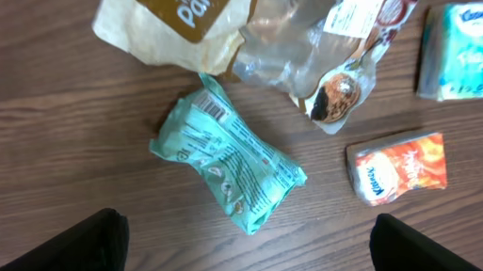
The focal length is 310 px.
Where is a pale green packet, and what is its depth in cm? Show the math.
Location: (250, 175)
Opposite edges: (175, 107), (275, 208)
Size in the image = sqrt((275 - 175)**2 + (208 - 107)**2) = 142 px
Physical size ~ 11.3 cm
Depth = focal length * physical size / size in the image = 310 * 11.3 / 142 = 24.7 cm
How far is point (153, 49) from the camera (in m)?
0.209
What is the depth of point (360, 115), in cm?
27.1
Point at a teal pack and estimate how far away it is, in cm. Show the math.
Location: (459, 34)
Opposite edges: (454, 98), (463, 4)
Size in the image = sqrt((463 - 454)**2 + (98 - 4)**2) = 94 px
Physical size ~ 7.2 cm
Depth = focal length * physical size / size in the image = 310 * 7.2 / 94 = 23.7 cm
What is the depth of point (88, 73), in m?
0.245
